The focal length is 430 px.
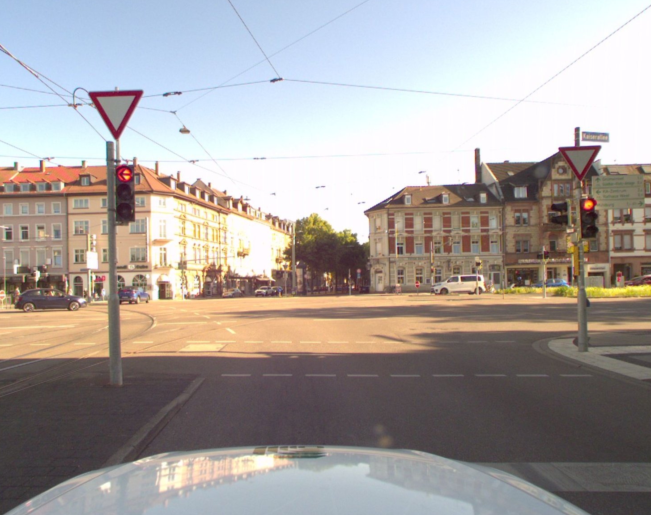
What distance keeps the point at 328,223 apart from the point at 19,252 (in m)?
45.2

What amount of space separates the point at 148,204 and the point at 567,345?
182 ft

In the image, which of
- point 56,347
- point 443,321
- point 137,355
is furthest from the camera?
point 443,321

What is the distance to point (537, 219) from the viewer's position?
60.6 meters

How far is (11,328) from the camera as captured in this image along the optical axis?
571 inches

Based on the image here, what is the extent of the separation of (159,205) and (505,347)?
179 ft

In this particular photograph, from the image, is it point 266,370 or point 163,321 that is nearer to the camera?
point 266,370

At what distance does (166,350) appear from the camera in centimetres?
900

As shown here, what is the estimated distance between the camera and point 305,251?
68187 mm

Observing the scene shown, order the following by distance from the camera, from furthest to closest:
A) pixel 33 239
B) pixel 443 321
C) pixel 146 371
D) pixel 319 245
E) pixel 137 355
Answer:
pixel 319 245, pixel 33 239, pixel 443 321, pixel 137 355, pixel 146 371

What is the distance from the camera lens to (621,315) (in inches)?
690

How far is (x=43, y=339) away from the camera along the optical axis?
1126cm

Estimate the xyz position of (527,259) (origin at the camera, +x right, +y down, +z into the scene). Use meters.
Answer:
(25.23, 0.34, 58.02)

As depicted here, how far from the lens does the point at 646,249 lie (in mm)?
61610

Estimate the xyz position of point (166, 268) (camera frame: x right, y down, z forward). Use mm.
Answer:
(-21410, 1395, 56035)

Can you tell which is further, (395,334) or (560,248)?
(560,248)

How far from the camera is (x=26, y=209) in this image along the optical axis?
54.9 metres

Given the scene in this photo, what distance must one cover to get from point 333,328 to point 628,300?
21.4 metres

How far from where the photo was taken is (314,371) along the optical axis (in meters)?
7.22

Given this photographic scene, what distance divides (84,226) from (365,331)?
180 ft

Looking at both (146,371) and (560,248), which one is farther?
(560,248)

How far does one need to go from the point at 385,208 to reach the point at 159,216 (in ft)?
99.0

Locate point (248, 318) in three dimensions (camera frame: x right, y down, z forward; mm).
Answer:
(-3217, 2448, 17265)
